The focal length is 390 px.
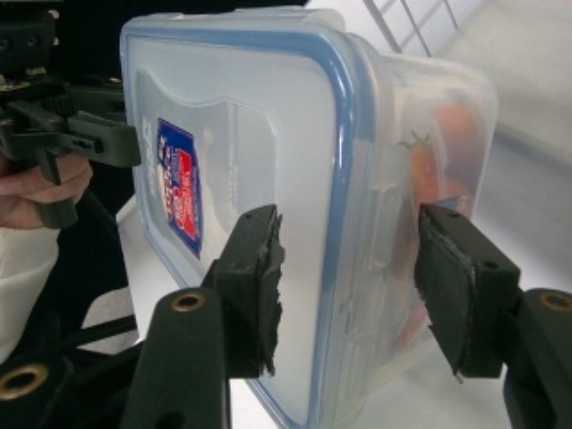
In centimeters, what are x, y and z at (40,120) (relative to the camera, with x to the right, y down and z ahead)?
(-13.7, -5.2, 22.7)

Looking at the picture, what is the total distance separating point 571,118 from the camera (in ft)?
0.55

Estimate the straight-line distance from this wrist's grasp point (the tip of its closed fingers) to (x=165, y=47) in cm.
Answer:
14.6

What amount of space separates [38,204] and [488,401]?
31.3cm

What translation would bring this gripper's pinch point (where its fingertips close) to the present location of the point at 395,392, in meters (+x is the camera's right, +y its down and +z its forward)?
(0.033, 0.075, 0.063)

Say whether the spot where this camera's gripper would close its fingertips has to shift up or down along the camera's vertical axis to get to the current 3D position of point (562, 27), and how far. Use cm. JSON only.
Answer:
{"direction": "up", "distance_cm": 10.3}

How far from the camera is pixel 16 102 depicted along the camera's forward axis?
0.800 ft

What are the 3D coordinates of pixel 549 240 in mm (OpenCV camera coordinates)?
(115, 11, 160)

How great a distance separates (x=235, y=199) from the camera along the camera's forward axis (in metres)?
0.17

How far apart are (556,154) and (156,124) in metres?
0.21

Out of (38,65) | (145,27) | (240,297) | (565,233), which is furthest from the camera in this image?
(38,65)

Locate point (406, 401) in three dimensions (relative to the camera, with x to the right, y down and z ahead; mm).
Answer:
(54, 84, 170)

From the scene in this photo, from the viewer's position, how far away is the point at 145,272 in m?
0.35

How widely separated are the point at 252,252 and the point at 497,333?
1.98 inches

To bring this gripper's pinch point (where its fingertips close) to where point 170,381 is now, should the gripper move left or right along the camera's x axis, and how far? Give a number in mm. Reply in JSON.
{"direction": "left", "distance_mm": 33}

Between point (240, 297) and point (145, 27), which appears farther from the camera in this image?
point (145, 27)

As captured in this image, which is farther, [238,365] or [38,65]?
[38,65]

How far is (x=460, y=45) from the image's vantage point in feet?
0.75

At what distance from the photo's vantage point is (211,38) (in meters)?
0.16

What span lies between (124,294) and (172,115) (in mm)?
1624

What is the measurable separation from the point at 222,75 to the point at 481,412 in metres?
0.17

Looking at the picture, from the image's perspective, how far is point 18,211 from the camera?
0.31 metres

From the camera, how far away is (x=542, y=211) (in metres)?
0.17

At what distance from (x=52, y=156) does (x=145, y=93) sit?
0.07m

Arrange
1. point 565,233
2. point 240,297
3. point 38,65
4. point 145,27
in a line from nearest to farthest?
point 240,297 < point 565,233 < point 145,27 < point 38,65

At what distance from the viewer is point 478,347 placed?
7.4 cm

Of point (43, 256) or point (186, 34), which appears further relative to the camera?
point (43, 256)
